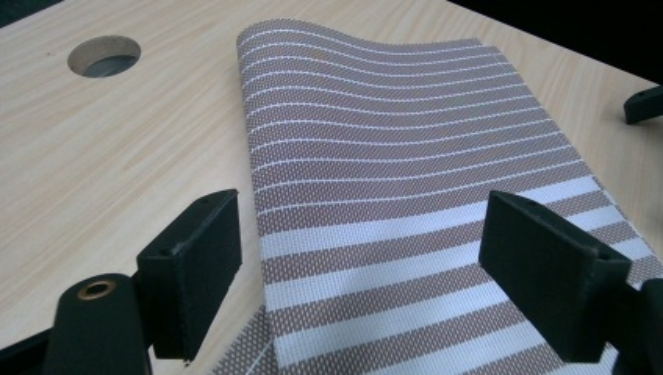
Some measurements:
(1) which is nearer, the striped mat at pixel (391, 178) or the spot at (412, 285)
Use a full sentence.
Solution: The nearer to the camera, of the striped mat at pixel (391, 178) and the spot at (412, 285), is the spot at (412, 285).
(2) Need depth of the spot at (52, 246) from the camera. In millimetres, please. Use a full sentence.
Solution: Seen from the camera, the spot at (52, 246) lies at a depth of 174 millimetres.
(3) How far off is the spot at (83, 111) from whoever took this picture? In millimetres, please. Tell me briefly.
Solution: The scene depth at the spot at (83, 111) is 225 millimetres.
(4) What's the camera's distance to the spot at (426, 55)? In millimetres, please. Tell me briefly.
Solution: The spot at (426, 55) is at a depth of 282 millimetres.
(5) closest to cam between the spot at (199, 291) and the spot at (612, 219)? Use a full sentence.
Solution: Measured from the camera, the closer of the spot at (199, 291) and the spot at (612, 219) is the spot at (199, 291).
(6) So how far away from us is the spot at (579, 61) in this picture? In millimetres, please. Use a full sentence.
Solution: Seen from the camera, the spot at (579, 61) lies at a depth of 294 millimetres.
